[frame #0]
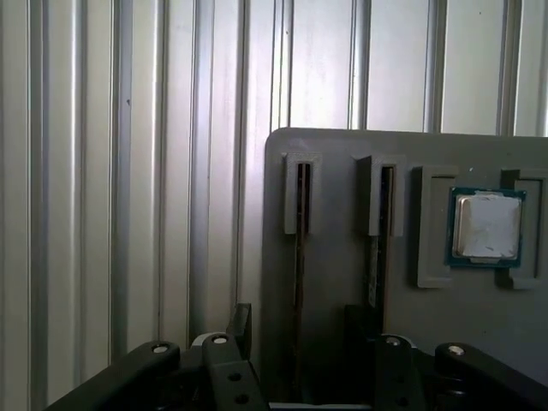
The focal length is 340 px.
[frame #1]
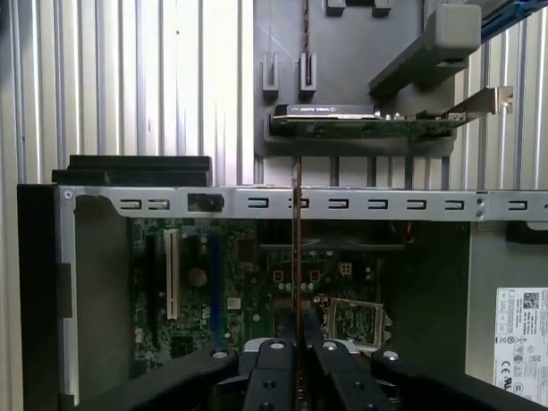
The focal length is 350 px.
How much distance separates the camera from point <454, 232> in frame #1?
About 23.3 centimeters
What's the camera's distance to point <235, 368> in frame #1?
About 10.9 centimeters
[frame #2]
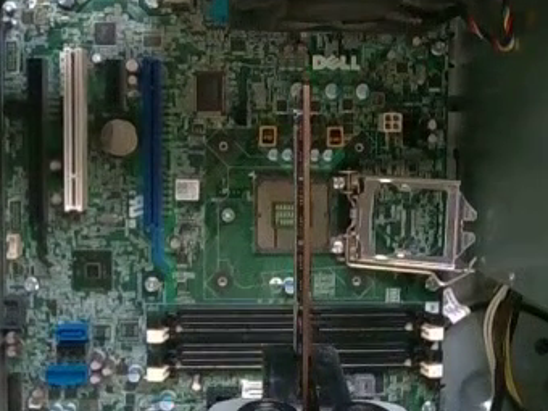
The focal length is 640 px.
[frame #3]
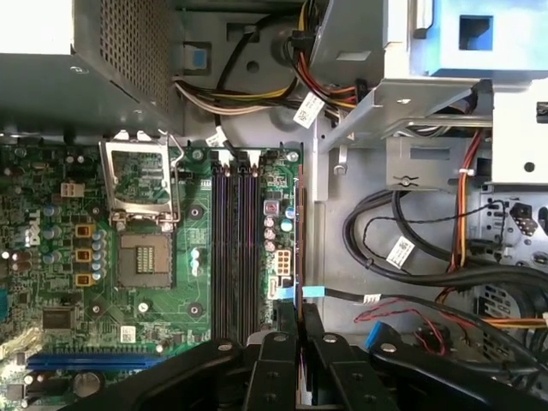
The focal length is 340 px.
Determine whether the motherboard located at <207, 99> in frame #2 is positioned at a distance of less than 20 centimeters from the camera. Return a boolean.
False
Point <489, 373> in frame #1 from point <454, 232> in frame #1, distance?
About 9.1 centimeters
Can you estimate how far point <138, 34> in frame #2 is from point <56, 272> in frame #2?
About 13.8 centimeters
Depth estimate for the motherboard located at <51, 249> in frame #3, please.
About 25.6 centimeters
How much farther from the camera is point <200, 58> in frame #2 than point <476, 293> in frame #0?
17.2 centimeters
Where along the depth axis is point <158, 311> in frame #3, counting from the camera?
About 26.0 centimeters
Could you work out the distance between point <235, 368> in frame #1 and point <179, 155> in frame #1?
About 27.8 centimeters
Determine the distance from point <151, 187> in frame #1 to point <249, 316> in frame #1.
About 20.2 centimeters
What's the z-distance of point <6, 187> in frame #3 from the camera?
About 25.4 centimeters
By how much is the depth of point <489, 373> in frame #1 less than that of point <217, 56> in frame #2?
12.3 centimeters
